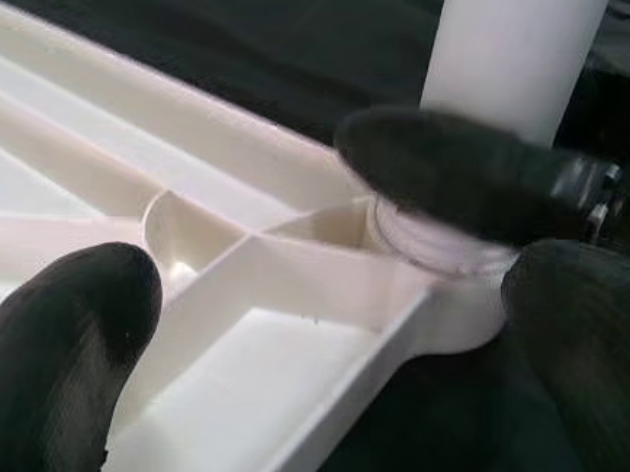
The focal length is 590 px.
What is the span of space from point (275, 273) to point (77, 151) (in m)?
0.092

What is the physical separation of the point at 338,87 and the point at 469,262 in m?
0.174

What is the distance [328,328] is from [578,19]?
0.318 feet

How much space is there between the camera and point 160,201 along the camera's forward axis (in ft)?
0.604

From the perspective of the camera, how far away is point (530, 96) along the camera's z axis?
135 millimetres

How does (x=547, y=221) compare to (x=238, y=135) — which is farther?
(x=238, y=135)

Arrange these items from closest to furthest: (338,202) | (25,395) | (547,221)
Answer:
(25,395) < (547,221) < (338,202)

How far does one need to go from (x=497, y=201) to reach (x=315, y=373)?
6.3 cm

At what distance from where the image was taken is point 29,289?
75 mm

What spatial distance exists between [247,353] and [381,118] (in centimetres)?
7.1

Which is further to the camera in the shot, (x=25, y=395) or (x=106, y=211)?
(x=106, y=211)

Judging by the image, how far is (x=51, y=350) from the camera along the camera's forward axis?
65 mm

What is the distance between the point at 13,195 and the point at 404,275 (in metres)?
0.138

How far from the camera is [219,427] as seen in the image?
0.450ft

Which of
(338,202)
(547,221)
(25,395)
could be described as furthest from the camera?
(338,202)

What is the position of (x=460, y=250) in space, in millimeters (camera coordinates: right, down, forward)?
(37, 4, 153)

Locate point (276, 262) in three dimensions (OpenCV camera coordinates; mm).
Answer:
(-11, 7, 165)

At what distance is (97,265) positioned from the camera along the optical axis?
84 millimetres

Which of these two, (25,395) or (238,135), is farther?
(238,135)

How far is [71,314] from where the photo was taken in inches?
2.72

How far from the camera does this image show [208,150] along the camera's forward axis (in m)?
0.208

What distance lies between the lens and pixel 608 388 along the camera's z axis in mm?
76

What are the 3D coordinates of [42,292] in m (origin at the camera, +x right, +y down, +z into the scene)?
(-0.034, 0.007, 0.073)
